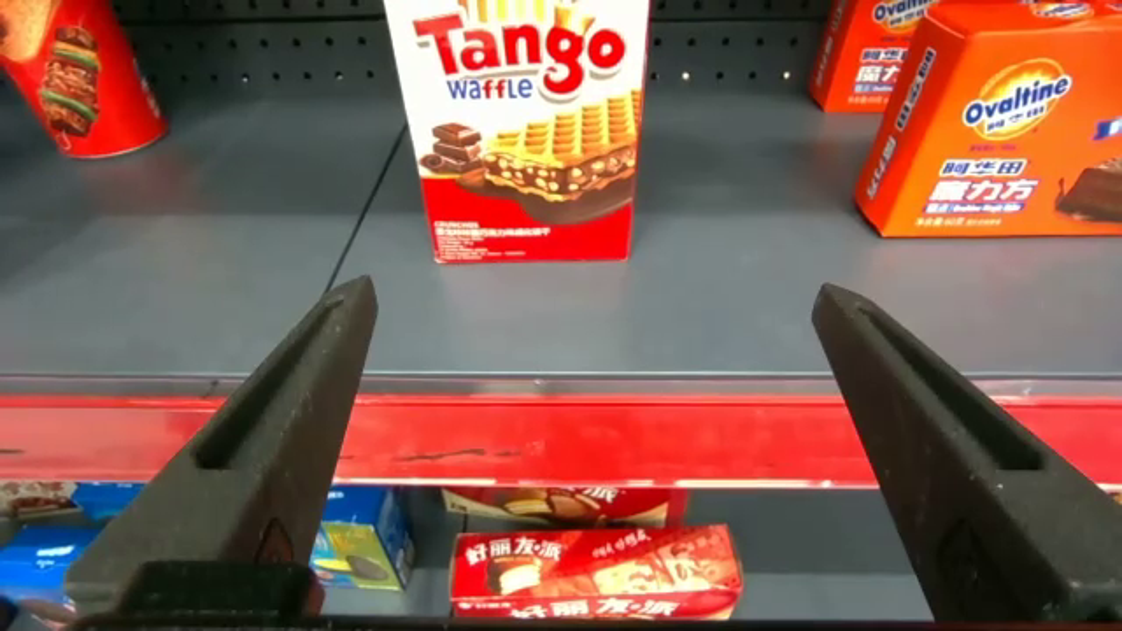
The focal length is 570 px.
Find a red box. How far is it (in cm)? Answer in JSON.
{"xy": [596, 570], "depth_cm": 49.7}
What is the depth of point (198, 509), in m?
0.068
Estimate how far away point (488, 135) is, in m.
0.253
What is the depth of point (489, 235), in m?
0.284
